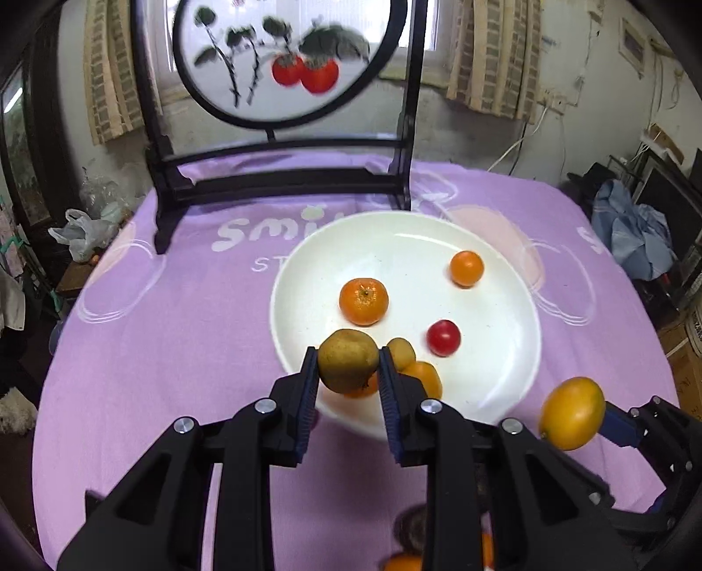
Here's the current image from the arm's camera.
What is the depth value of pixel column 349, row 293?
Roughly 23.0cm
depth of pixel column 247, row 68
Roughly 22.0cm
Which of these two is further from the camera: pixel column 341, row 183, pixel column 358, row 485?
Pixel column 341, row 183
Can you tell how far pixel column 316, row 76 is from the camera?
Roughly 21.7cm
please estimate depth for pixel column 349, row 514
Roughly 14.4cm
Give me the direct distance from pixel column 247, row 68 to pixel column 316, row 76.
Roughly 9.1cm
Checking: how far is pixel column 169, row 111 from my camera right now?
Roughly 67.9cm
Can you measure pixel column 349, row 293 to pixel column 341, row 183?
Roughly 18.7cm
